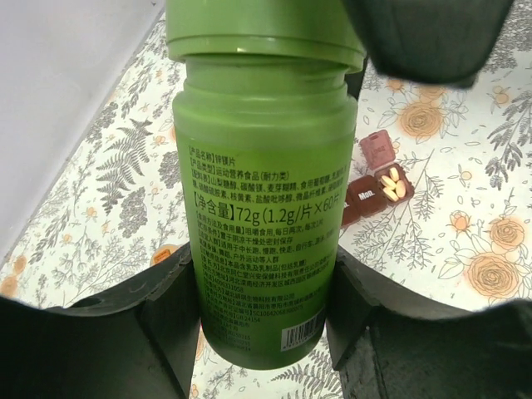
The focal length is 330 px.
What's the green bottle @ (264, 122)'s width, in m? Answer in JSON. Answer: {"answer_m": 0.044}
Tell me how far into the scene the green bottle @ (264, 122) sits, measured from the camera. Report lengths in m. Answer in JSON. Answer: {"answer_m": 0.068}
